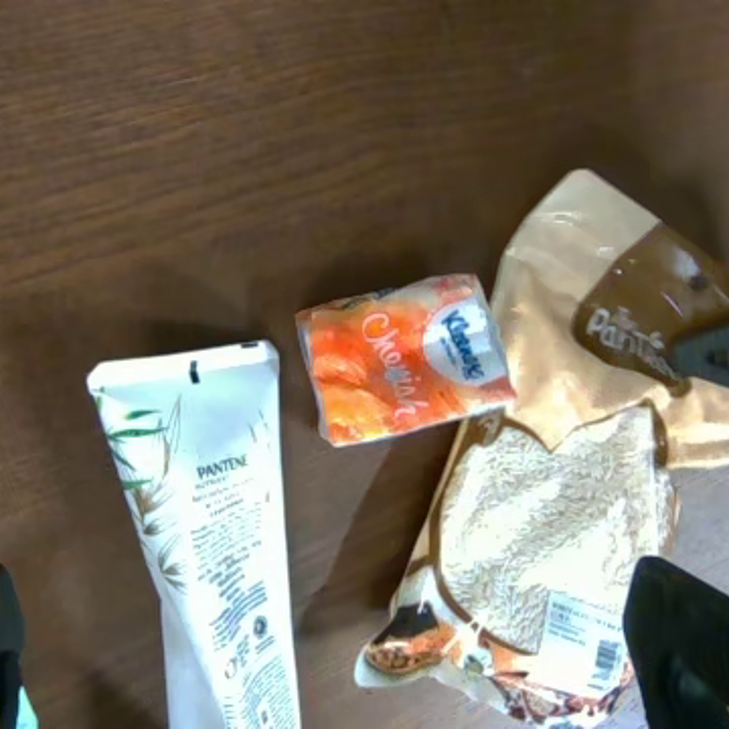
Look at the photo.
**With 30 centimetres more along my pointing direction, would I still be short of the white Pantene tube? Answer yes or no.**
No.

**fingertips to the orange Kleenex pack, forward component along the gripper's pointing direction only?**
15 centimetres.

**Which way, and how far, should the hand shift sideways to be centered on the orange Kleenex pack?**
3 centimetres right.

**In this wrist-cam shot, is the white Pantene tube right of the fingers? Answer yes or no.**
No.

